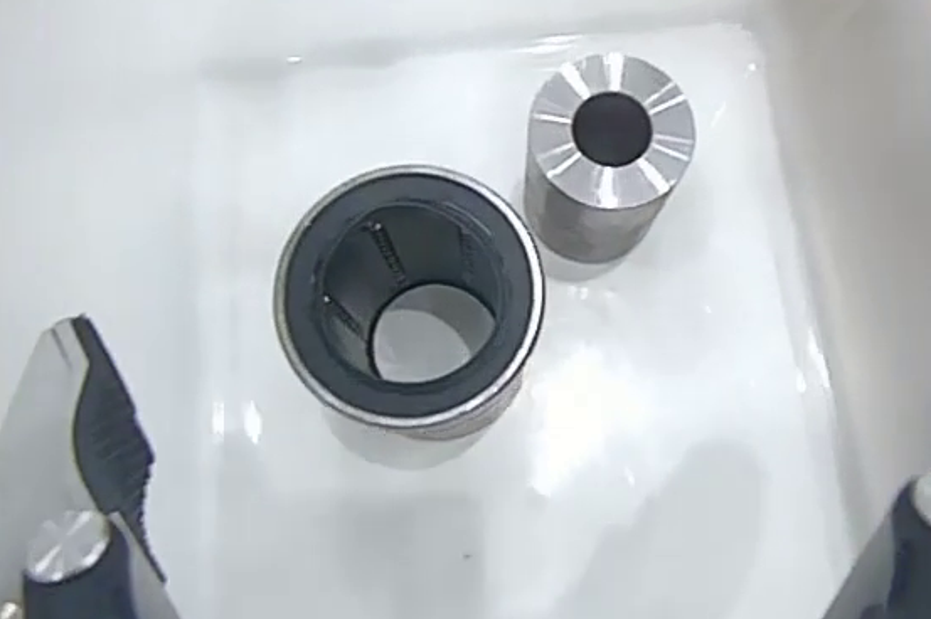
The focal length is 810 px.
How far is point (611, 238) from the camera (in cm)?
20.3
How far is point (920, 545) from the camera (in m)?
0.080
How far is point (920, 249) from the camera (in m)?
0.177
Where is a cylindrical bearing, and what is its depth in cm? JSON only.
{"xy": [608, 116], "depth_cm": 18.4}
